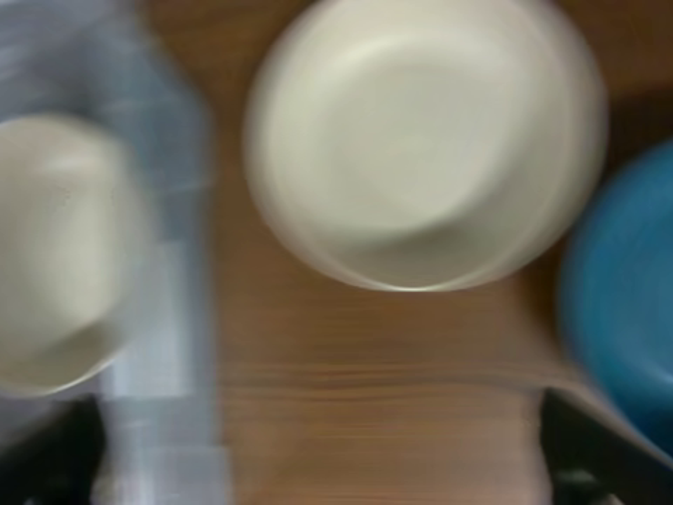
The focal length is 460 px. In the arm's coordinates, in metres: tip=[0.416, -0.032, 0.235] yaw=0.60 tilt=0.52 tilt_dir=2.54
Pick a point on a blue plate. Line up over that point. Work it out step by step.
Blue plate: at (661, 288)
Where the gripper would land: (378, 315)
Error right in the picture ≈ 0.182 m
Error up in the picture ≈ 0.022 m
Picture right, in the arm's axes = (cos(yaw), sin(yaw)) = (cos(0.60), sin(0.60)) = (0.825, 0.565)
Picture up, in the arm's axes = (-sin(yaw), cos(yaw)) = (-0.565, 0.825)
Move = error right × picture right + error up × picture up = 0.182 × (0.825, 0.565) + 0.022 × (-0.565, 0.825) = (0.138, 0.121) m
New position = tip + move = (0.416, -0.032) + (0.138, 0.121) = (0.554, 0.089) m
Length of the move = √(0.138² + 0.121²) = 0.184 m
Lined up already (within 0.02 m)? 0.184 ≥ 0.02, so no
